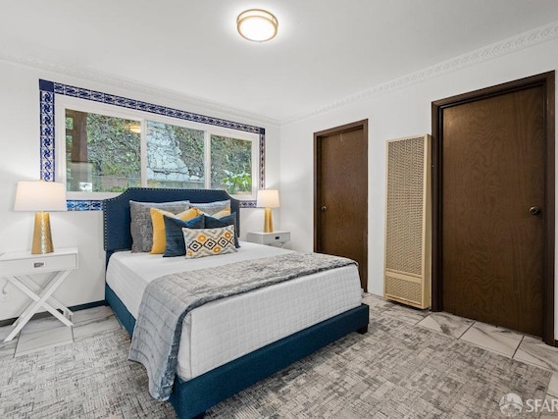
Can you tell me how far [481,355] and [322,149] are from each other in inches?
121

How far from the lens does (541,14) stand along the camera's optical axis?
2032mm

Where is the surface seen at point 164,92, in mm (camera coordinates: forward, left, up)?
(3478, 1416, 1443)

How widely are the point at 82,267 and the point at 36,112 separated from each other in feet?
5.26

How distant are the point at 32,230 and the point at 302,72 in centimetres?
313

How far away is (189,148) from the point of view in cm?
389

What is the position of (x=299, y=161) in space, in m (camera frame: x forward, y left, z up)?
(4.52, -0.34, 0.78)

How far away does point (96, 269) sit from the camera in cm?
307

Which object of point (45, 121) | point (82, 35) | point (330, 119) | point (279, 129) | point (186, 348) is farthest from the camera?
point (279, 129)

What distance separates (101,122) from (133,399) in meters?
2.86

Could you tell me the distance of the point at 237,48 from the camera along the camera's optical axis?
2523 mm

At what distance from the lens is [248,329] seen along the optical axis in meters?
1.64

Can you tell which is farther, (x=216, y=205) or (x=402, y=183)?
(x=216, y=205)

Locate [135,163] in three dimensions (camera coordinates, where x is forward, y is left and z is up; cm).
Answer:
(343, 174, 56)

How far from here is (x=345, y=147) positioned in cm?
390

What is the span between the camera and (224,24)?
2.17 m

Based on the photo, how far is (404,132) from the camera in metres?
3.14

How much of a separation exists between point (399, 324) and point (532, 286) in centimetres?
114

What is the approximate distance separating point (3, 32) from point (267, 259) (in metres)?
2.84

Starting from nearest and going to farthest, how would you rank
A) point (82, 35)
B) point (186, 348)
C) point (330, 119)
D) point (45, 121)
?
point (186, 348)
point (82, 35)
point (45, 121)
point (330, 119)

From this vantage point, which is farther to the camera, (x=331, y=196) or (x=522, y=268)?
(x=331, y=196)

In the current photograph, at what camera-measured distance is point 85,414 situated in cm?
149

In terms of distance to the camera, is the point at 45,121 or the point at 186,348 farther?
the point at 45,121
